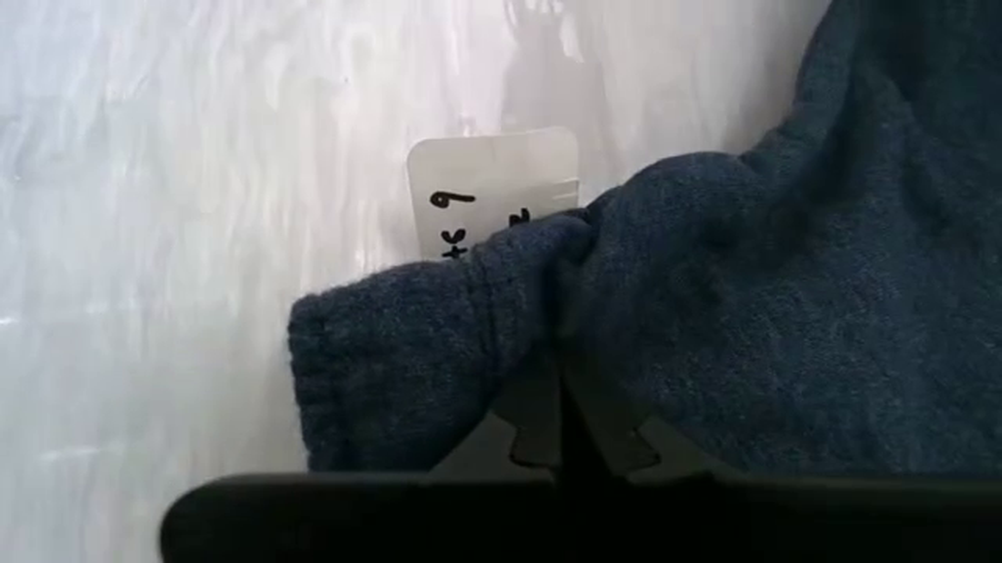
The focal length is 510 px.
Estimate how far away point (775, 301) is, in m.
0.116
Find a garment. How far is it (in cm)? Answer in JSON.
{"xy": [771, 282], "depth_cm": 11.8}
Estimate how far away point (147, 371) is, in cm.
10.4
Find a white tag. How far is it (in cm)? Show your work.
Pixel: (492, 182)
Edges: (412, 201), (576, 186)
Span in the image = √((576 - 412)² + (201 - 186)²) = 165 px
Physical span ≈ 3.9 cm
Depth = focal length × physical span / span in the image = 510 × 3.9 / 165 = 12.1 cm
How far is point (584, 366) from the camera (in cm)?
9.3
